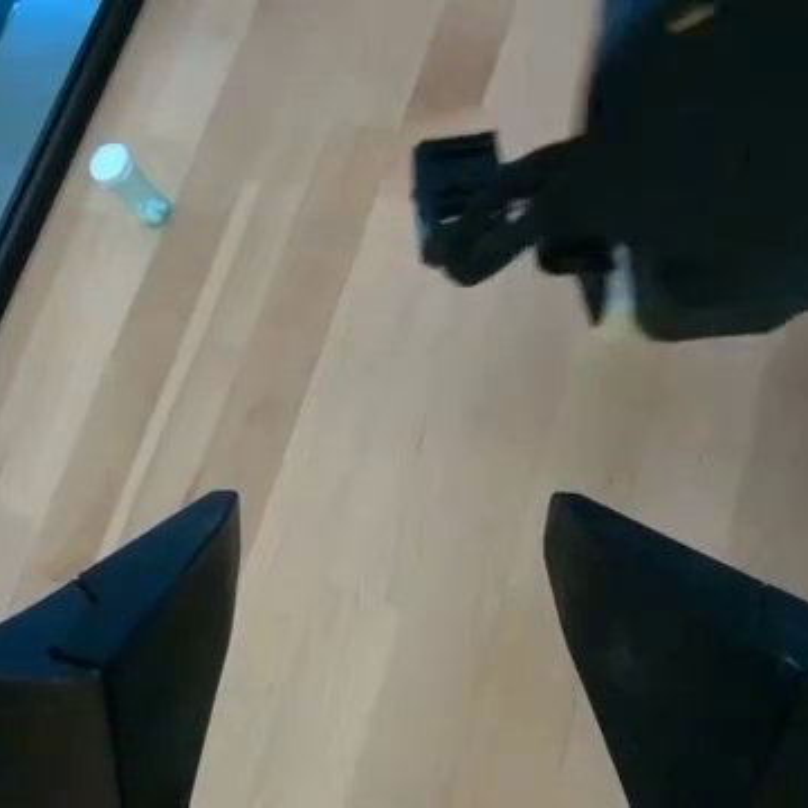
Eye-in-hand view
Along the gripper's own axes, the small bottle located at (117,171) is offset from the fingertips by 14 centimeters to the left, 4 centimeters up and 37 centimeters forward.
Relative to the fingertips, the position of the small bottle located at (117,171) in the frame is higher.
